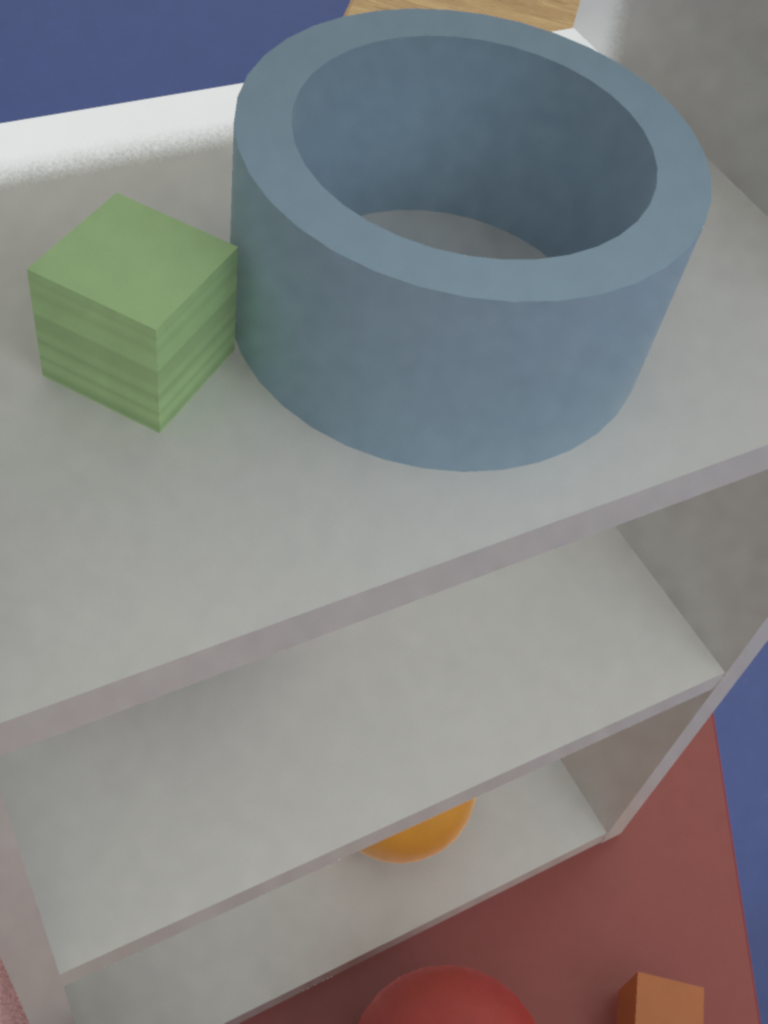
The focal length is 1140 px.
> What's the depth to the spot at (525, 615)?
(A) 0.130 meters
(B) 0.227 meters
(C) 0.395 meters
(D) 0.075 meters
C
> From the camera, how far is the spot at (384, 523)?
(A) 0.118 meters
(B) 0.230 meters
B
> Distance from the block seen at (135, 310) to the spot at (469, 841)?
(A) 0.341 meters
(B) 0.202 meters
A
> I want to know how far the block seen at (135, 310) is from the camera.
(A) 0.314 meters
(B) 0.216 meters
B
> How far do you reckon the spot at (351, 234) is from the spot at (467, 730)?
(A) 0.396 meters
(B) 0.785 meters
(C) 0.200 meters
(D) 1.556 meters
C
> Okay, the spot at (142, 428) versus the spot at (489, 807): which one's closer to the camera?
(A) the spot at (489, 807)
(B) the spot at (142, 428)
B
> Judging from the image, how far is the spot at (525, 615) from the spot at (384, 523)?
(A) 0.272 meters
(B) 0.113 meters
(C) 0.175 meters
C
